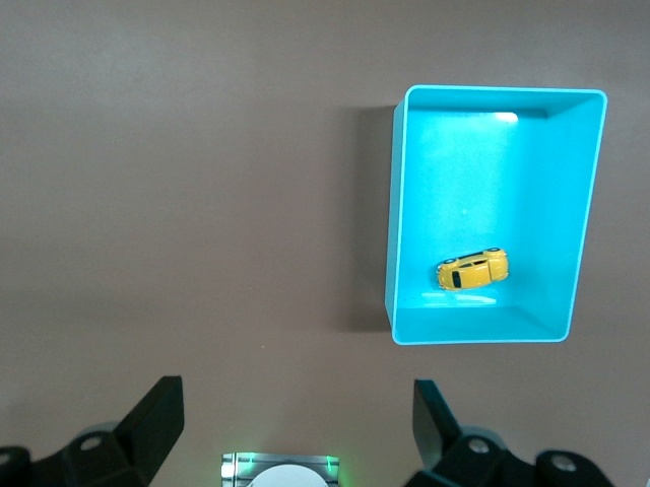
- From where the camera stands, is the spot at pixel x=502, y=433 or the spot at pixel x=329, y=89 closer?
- the spot at pixel x=329, y=89
